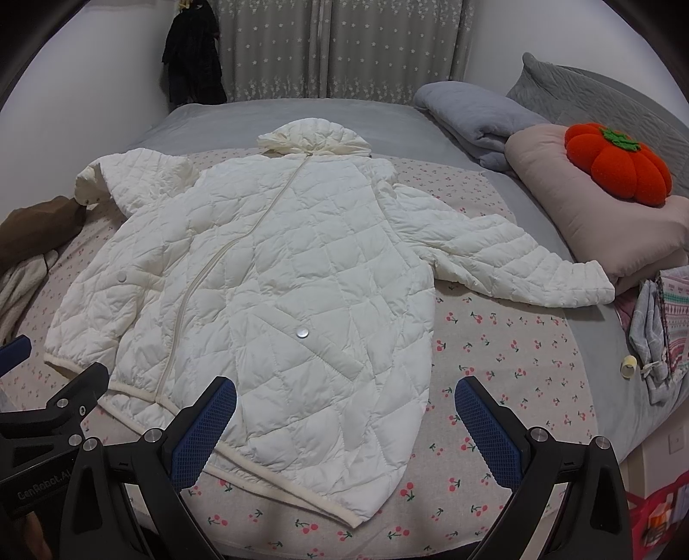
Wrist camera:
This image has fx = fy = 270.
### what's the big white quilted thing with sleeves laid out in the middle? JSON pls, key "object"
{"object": "hooded jacket"}

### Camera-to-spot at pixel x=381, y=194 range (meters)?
Looks like 0.376 m.

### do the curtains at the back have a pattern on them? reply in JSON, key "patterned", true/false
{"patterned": true}

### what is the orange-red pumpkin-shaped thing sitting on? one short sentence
It's on top of the pink pillow-like bedding.

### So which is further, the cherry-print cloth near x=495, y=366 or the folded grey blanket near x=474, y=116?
The folded grey blanket is the farther one.

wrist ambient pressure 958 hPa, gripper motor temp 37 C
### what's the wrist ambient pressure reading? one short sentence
The wrist ambient pressure reads 958 hPa.

